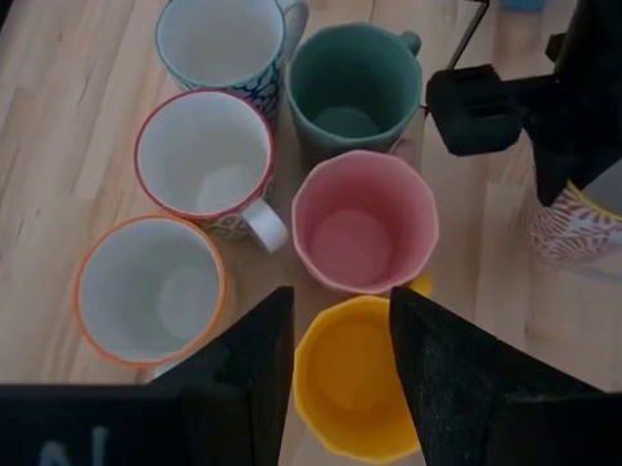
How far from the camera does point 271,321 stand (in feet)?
0.272

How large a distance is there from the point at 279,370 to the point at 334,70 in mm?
283

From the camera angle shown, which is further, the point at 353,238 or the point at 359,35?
the point at 353,238

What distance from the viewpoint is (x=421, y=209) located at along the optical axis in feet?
0.880

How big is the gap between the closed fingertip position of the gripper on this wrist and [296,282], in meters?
0.260

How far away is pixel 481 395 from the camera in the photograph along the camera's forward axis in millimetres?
63

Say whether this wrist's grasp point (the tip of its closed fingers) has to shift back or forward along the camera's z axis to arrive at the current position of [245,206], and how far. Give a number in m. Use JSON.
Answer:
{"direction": "forward", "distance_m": 0.138}

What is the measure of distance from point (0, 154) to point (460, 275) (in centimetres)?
46.2

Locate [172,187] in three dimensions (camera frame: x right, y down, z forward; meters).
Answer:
(-0.095, -0.032, 0.290)

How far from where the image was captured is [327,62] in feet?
1.008

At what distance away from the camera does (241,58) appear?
0.912ft

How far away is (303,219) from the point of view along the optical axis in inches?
10.51

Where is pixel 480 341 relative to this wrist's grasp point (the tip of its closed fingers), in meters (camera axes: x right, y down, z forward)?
(0.020, -0.001, -0.035)

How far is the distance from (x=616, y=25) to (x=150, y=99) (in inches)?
15.32

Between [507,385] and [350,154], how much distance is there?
21.2cm

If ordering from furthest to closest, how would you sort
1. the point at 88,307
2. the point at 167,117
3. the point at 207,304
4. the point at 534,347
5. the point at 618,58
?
the point at 534,347, the point at 207,304, the point at 167,117, the point at 88,307, the point at 618,58

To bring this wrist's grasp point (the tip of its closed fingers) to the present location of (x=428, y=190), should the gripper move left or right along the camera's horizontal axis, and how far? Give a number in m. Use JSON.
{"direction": "right", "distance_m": 0.061}

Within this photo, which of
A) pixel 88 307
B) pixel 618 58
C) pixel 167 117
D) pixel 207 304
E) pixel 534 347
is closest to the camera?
pixel 618 58

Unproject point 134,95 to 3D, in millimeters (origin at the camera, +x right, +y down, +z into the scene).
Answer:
(-181, -141, 429)

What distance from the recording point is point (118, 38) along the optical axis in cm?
44.5

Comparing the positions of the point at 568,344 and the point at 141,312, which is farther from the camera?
the point at 568,344

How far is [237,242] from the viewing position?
0.379m

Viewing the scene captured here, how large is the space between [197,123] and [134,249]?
93 millimetres

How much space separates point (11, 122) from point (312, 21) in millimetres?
328

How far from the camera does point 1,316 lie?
0.375m

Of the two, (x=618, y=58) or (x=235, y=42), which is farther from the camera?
(x=235, y=42)

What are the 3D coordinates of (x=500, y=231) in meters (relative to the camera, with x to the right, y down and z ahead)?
(0.181, -0.002, 0.398)
